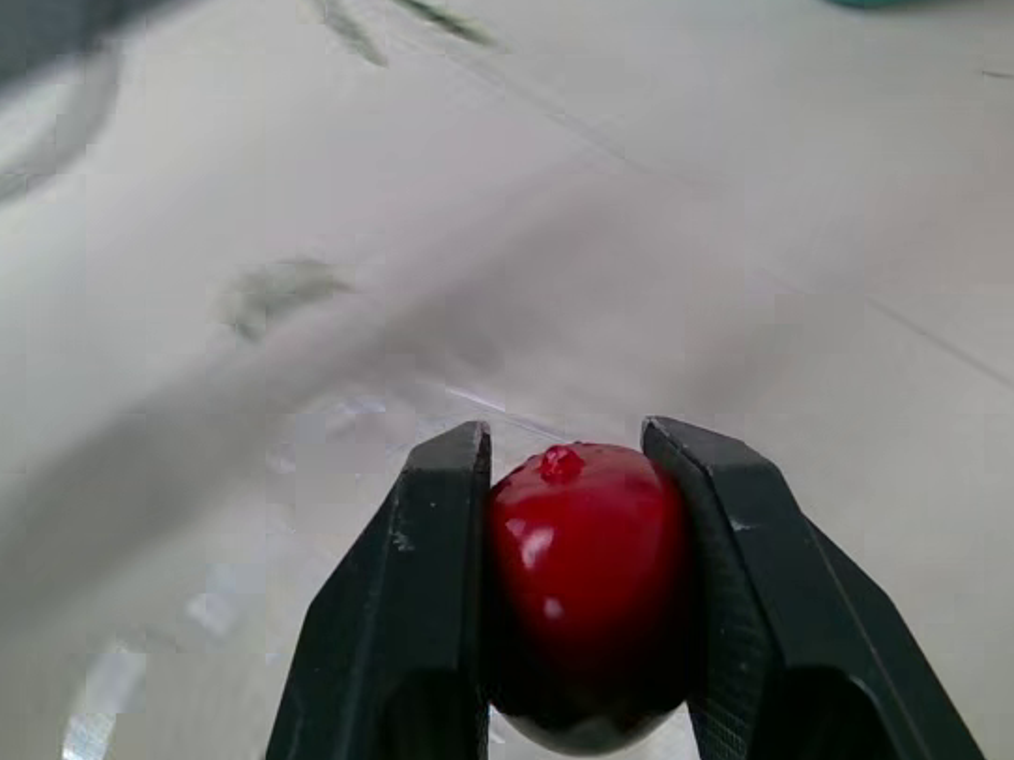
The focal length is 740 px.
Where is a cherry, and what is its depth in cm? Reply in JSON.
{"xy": [586, 607], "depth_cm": 6.7}
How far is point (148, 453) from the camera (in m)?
0.349
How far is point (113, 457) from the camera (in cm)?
35.4
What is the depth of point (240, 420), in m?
0.345
